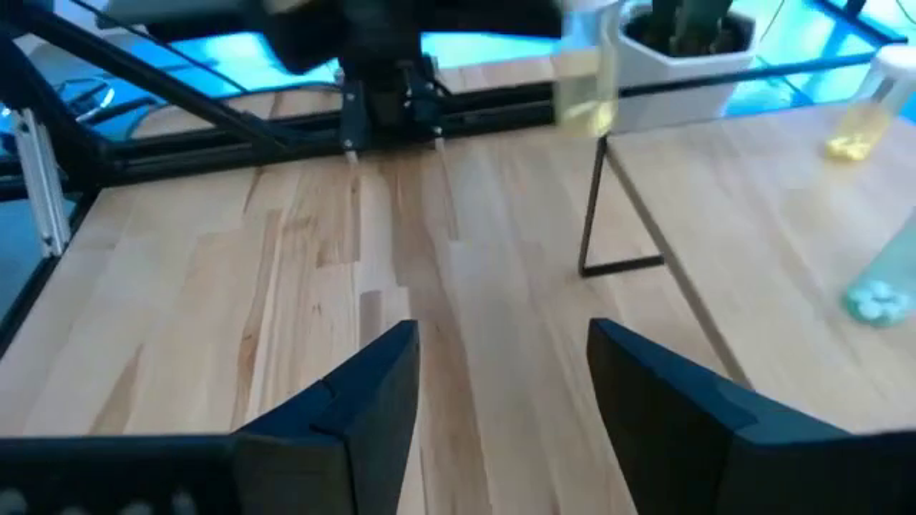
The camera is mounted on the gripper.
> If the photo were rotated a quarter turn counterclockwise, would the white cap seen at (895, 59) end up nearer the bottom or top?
Top.
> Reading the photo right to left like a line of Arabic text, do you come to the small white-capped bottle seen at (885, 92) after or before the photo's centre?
Before.
